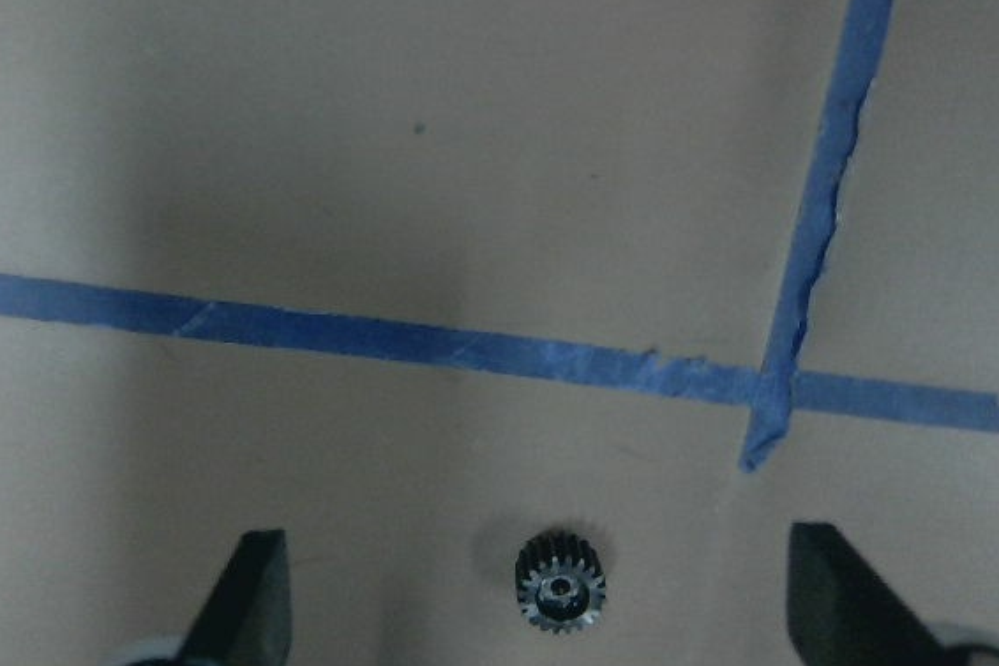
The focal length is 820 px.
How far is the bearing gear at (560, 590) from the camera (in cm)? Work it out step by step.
Physical size ≈ 2.3 cm
Endpoints: (560, 532), (560, 631)
Apparent size = 631 - 532 = 99 px
Distance from the camera = focal length · physical size / apparent size = 820 · 2.3 / 99 = 19.1 cm
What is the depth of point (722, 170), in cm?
18.7
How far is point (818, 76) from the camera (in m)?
0.18
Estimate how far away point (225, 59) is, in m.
0.18
